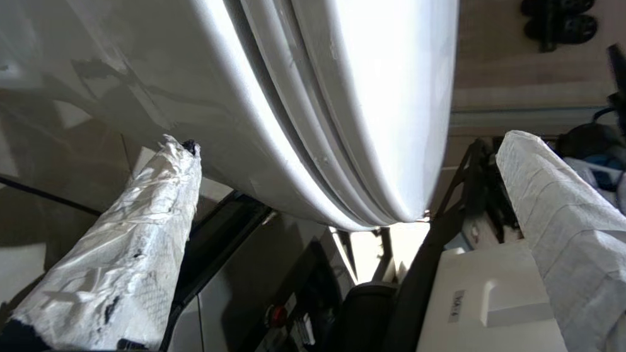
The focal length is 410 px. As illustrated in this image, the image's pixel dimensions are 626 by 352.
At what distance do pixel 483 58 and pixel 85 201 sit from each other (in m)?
1.48

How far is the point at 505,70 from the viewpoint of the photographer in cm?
152.5

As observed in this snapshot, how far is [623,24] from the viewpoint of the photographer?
1.33m

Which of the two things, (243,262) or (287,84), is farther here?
(243,262)

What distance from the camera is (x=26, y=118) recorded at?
0.45 m

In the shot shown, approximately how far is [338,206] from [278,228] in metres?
0.27

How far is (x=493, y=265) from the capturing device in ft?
1.27

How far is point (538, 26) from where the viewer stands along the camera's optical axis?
1.44 meters

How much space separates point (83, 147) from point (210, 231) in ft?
0.77

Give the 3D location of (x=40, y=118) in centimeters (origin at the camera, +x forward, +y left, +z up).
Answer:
(46.7, 31.7, 6.7)

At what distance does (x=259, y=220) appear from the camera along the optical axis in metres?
0.44

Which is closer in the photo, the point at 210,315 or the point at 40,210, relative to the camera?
the point at 210,315

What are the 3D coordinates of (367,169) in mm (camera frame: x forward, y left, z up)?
(187, -25, 3)

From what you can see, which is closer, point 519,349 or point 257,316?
point 519,349

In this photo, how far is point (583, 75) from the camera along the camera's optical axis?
1.42 metres

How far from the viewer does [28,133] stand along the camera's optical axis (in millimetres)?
455

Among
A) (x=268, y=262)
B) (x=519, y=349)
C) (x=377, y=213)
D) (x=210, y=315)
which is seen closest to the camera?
(x=377, y=213)

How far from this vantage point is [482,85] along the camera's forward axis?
157.4 cm

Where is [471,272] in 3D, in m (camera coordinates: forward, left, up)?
(0.393, -0.154, -0.095)

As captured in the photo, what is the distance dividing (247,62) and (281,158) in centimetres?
5.2

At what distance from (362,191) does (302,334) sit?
364mm

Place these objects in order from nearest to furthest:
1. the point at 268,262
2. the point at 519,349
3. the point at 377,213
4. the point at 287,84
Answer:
the point at 287,84, the point at 377,213, the point at 519,349, the point at 268,262

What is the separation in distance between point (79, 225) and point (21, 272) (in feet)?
0.27
